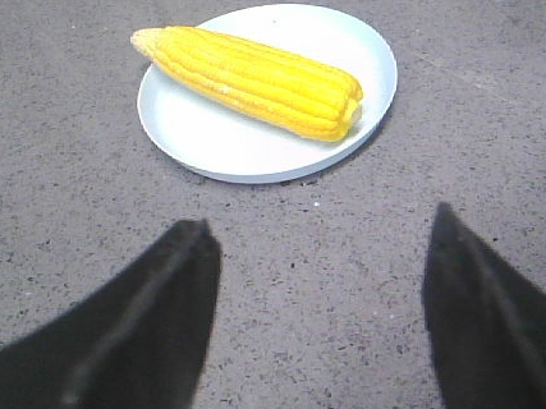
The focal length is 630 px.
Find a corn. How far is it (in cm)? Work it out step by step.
Location: (252, 81)
Opposite edges: (233, 109), (257, 42)
Span in pixels = sqrt((257 - 233)**2 + (109 - 42)**2) = 71 px
True span ~ 4.7 cm
Depth = focal length * true span / span in pixels = 630 * 4.7 / 71 = 41.7 cm
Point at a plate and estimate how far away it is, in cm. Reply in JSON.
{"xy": [200, 132], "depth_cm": 43.1}
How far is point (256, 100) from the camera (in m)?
0.406
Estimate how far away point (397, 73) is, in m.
0.439
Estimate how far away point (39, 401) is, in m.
0.065
